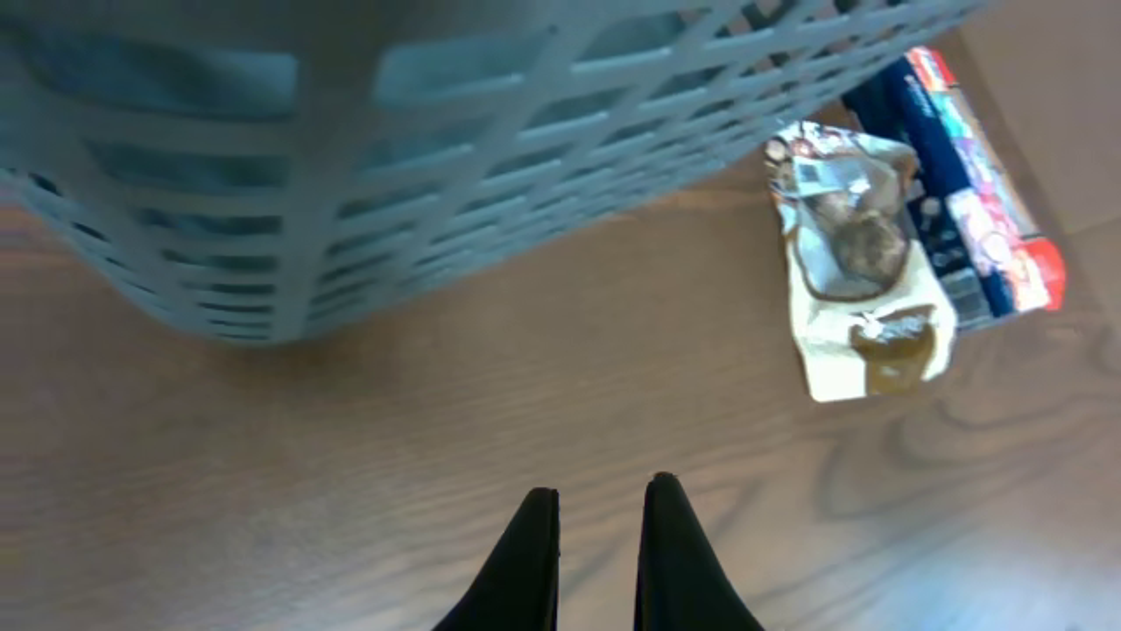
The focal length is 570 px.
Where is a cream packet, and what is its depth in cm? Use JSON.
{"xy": [873, 316], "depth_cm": 41.0}
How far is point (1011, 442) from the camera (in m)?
0.491
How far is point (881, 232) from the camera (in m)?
0.419
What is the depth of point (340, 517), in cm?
24.1
